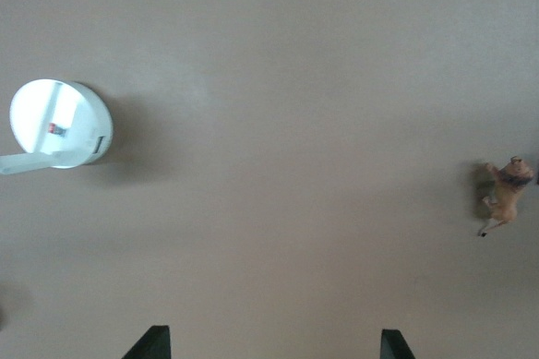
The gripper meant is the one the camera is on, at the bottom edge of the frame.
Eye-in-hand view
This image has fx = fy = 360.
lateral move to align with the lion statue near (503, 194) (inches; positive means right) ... +11.3
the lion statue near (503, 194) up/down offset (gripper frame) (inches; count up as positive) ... +2.4
